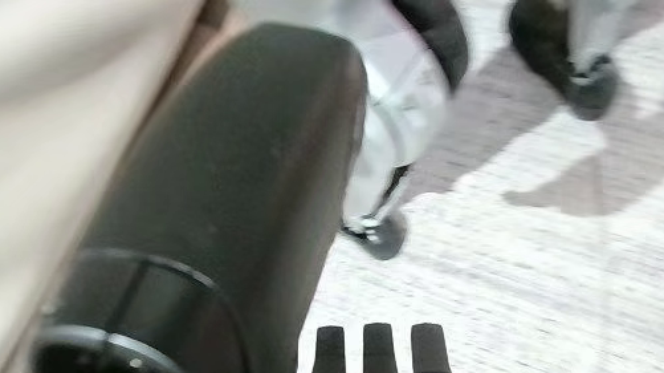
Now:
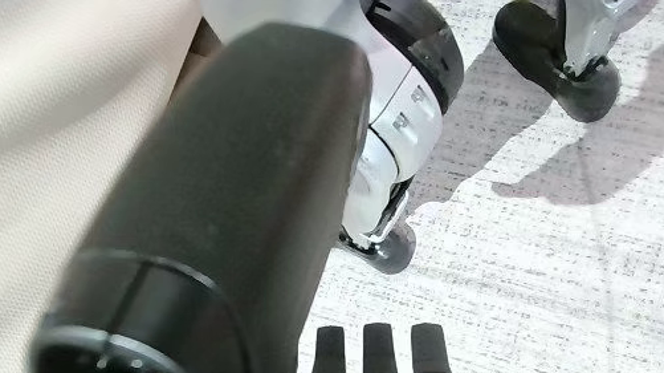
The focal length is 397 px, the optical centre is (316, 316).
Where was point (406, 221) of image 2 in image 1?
[401, 208]
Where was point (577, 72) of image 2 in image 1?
[577, 68]
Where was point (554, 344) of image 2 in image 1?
[537, 337]
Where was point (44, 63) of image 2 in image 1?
[42, 19]
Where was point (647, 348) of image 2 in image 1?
[628, 346]
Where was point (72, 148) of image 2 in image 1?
[66, 108]
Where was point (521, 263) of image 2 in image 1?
[511, 256]
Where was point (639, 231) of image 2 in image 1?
[630, 230]
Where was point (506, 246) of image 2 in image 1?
[499, 238]
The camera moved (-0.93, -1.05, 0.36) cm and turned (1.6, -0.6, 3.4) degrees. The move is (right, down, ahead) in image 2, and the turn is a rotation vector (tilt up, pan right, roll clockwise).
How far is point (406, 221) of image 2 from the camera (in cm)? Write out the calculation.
Match in image 1: (401, 208)
Lens distortion: small
With the camera's turn undone = (401, 208) rotated by (-1.6, 0.6, -3.4) degrees = (399, 215)
Parallax in x = 399 - 406 = -7 px, too small to triangulate
Depth ≈ 56.6 cm
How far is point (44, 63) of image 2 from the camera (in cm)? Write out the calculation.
Match in image 1: (42, 19)
Lens distortion: small
With the camera's turn undone = (42, 19) rotated by (-1.6, 0.6, -3.4) degrees = (37, 54)
Parallax in y = 54 - 63 = -9 px, too small to triangulate
Depth ≈ 32.7 cm
